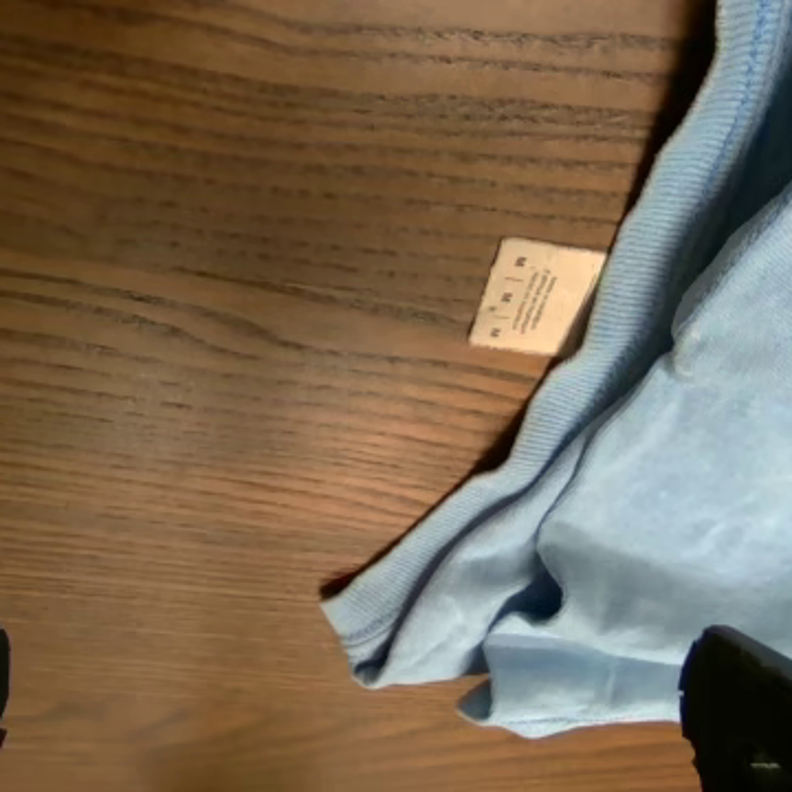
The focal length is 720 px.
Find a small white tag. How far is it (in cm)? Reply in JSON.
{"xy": [546, 273], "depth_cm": 15.6}
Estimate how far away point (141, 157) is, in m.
0.14
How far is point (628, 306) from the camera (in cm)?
16.1
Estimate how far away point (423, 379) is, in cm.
17.0
